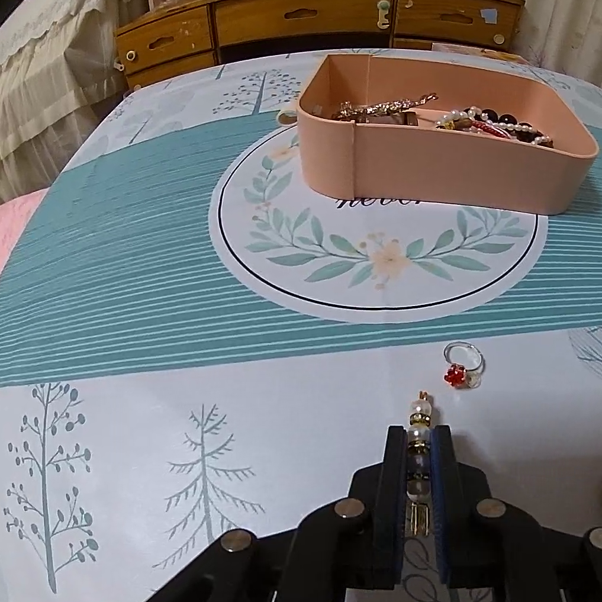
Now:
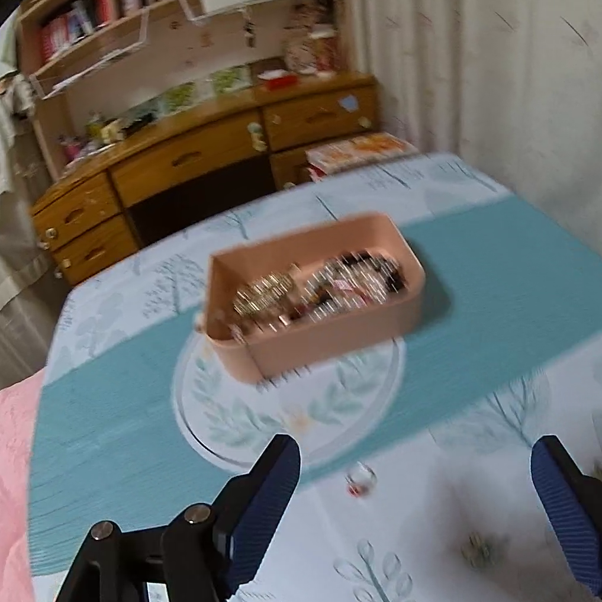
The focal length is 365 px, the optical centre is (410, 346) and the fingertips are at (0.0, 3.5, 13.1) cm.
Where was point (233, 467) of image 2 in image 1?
[270, 292]
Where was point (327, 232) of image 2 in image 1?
[475, 75]
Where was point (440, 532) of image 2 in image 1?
[558, 467]
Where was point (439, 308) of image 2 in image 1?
[590, 204]
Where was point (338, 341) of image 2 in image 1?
[470, 179]
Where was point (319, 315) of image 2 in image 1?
[459, 132]
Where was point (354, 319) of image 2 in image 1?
[504, 152]
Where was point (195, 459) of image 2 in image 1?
[215, 269]
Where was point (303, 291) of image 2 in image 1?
[428, 124]
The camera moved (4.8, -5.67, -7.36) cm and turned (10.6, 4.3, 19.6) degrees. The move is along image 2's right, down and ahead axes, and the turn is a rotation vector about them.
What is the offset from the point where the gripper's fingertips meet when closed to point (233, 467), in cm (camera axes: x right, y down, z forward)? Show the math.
Same point in image 1: (270, 292)
Lens distortion: too large to triangulate
Depth by eye ≈ 22.5 cm
Right of the camera ≈ -12.5 cm
Down from the camera ≈ 8.5 cm
Offset = (right, down, depth) − fingertips = (-12.5, 8.5, 22.5) − (0.0, 3.5, 13.1) = (-12.5, 5.0, 9.4) cm
If I closed now, would that point be between the fingertips? no
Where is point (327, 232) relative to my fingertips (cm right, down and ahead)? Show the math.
Same point in image 1: (475, 75)
Lens distortion: too large to triangulate
Depth by eye ≈ 33.4 cm
Right of the camera ≈ -8.1 cm
Down from the camera ≈ -11.0 cm
Offset = (right, down, depth) − fingertips = (-8.1, -11.0, 33.4) − (0.0, 3.5, 13.1) = (-8.1, -14.5, 20.3) cm
If I closed now, would that point be between the fingertips? no
